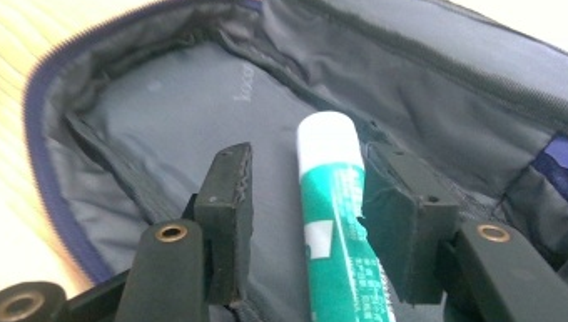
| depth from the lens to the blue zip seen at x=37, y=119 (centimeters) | 13.7 |
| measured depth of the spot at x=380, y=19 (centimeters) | 16.8 |
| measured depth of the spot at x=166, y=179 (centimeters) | 15.4 |
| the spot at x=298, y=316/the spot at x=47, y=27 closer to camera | spot at x=298, y=316 |
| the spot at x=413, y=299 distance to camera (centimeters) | 7.7 |
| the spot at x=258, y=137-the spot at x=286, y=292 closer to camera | spot at x=286, y=292 |
